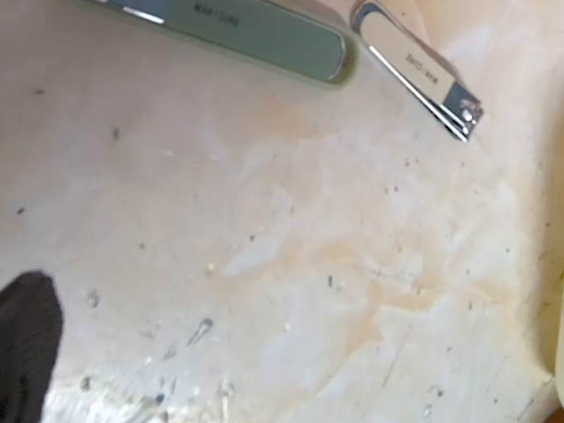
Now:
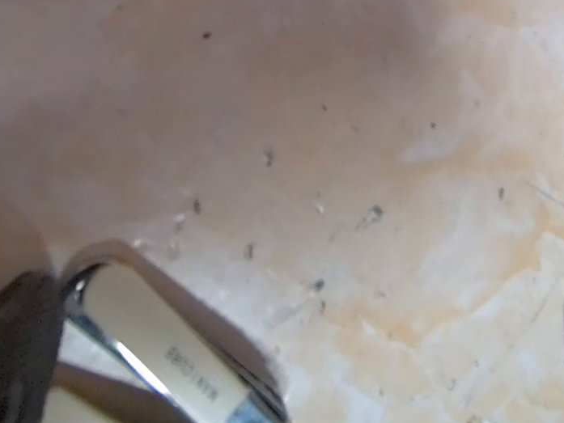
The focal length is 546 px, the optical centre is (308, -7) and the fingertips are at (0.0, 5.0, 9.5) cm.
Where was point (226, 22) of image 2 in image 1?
[38, 195]
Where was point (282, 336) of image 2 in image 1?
out of view
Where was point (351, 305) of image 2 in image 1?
[195, 410]
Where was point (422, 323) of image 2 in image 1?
[270, 411]
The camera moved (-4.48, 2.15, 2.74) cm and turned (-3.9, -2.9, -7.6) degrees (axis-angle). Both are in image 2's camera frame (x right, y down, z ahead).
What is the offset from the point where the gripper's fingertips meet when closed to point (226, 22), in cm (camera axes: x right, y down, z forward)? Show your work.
In image 1: (38, 195)
Lens distortion: small
With the camera's turn undone = (38, 195) rotated by (3.9, 2.9, 7.6) degrees = (56, 116)
Disparity in x = 56 − 226 = -170 px
Pixels from centre = 56 − 308 = -252 px
Depth = (focal length × move right − pixels from centre × move ahead) / disparity = (546 × (-4.48) − (-252) × 2.74) / (-170) = (-2446.08 − (-690.48)) / (-170) = -1755.6 / (-170) = 10.3 cm
Right of the camera = (x − centre x) × depth / focal length = (226 − 308) × 10.3 / 546 = -1.5 cm
Down from the camera = (y − centre y) × depth / focal length = (22 − (-7)) × 10.3 / 546 = 0.5 cm
From the fingertips = (right, down, depth) − fingertips = (-1.5, 0.5, 10.3) − (0.0, 5.0, 9.5) = (-1.5, -4.5, 0.8) cm
Between the fingers? no
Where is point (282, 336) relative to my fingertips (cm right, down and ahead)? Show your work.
In image 1: out of view, so can't triangulate
Depth ≈ 11.7 cm
Right of the camera ≈ -0.6 cm
Down from the camera ≈ 6.9 cm
From the fingertips = (right, down, depth) − fingertips = (-0.6, 6.9, 11.7) − (0.0, 5.0, 9.5) = (-0.6, 1.9, 2.2) cm
Between the fingers? no
